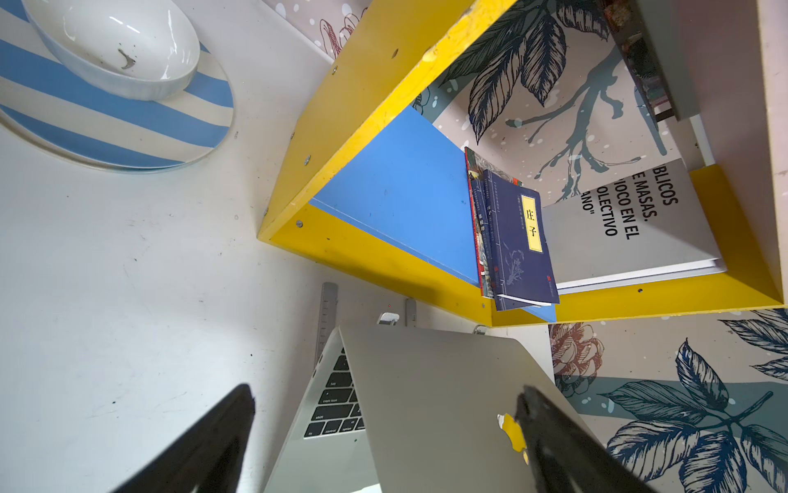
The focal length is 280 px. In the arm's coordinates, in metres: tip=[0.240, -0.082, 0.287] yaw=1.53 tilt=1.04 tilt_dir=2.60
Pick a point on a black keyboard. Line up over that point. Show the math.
Black keyboard: at (337, 411)
Going straight down, the gripper lands at: (223, 374)
Error right in the picture: about 0.092 m
Error up in the picture: about -0.033 m
Picture right, in the arm's axes = (cos(yaw), sin(yaw)) = (cos(1.53), sin(1.53)) = (0.041, 0.999)
Picture up, in the arm's axes = (-sin(yaw), cos(yaw)) = (-0.999, 0.041)
Move = error right * picture right + error up * picture up = 0.092 * (0.041, 0.999) + (-0.033) * (-0.999, 0.041) = (0.037, 0.091) m
New position = tip + move = (0.240, -0.082) + (0.037, 0.091) = (0.277, 0.009) m
Length of the move = sqrt(0.037^2 + 0.091^2) = 0.098 m
Lined up before moving (within 0.02 m)? 0.098 >= 0.02, so no
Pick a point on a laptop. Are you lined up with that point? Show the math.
Laptop: at (408, 394)
Going straight down, the gripper lands at: (223, 374)
Error right in the picture: about 0.100 m
Error up in the picture: about -0.013 m
Picture right, in the arm's axes = (cos(yaw), sin(yaw)) = (cos(1.53), sin(1.53)) = (0.041, 0.999)
Picture up, in the arm's axes = (-sin(yaw), cos(yaw)) = (-0.999, 0.041)
Move = error right * picture right + error up * picture up = 0.100 * (0.041, 0.999) + (-0.013) * (-0.999, 0.041) = (0.017, 0.099) m
New position = tip + move = (0.240, -0.082) + (0.017, 0.099) = (0.257, 0.017) m
Length of the move = sqrt(0.017^2 + 0.099^2) = 0.100 m
Lined up (within 0.02 m)? 0.100 >= 0.02, so no
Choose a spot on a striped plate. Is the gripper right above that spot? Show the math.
Striped plate: at (111, 130)
Going straight down, the gripper lands at: (223, 374)
Error right in the picture: about -0.147 m
Error up in the picture: about 0.215 m
Picture right, in the arm's axes = (cos(yaw), sin(yaw)) = (cos(1.53), sin(1.53)) = (0.041, 0.999)
Picture up, in the arm's axes = (-sin(yaw), cos(yaw)) = (-0.999, 0.041)
Move = error right * picture right + error up * picture up = -0.147 * (0.041, 0.999) + 0.215 * (-0.999, 0.041) = (-0.221, -0.138) m
New position = tip + move = (0.240, -0.082) + (-0.221, -0.138) = (0.019, -0.220) m
Length of the move = sqrt((-0.221)^2 + (-0.138)^2) = 0.261 m
Lined up (within 0.02 m)? 0.261 >= 0.02, so no
